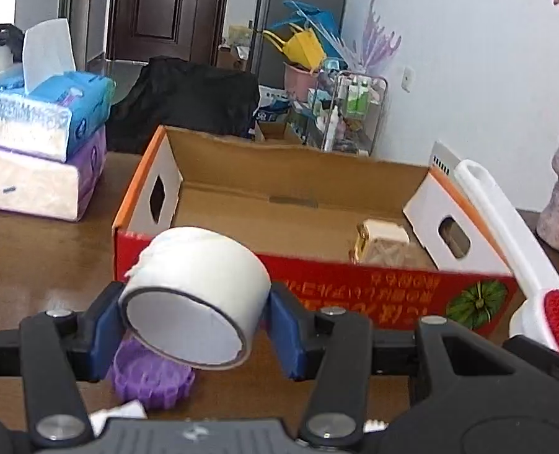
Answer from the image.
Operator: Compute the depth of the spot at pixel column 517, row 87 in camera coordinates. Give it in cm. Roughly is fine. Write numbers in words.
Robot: one hundred eight centimetres
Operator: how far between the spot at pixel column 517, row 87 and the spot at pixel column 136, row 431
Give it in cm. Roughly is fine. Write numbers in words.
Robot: one hundred twenty-seven centimetres
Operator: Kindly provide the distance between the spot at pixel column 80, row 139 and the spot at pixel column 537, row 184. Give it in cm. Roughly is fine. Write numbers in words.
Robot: one hundred one centimetres
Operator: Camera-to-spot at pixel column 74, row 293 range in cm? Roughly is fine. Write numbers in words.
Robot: thirty-two centimetres
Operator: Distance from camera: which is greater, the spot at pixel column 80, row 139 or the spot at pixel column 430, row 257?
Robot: the spot at pixel column 430, row 257
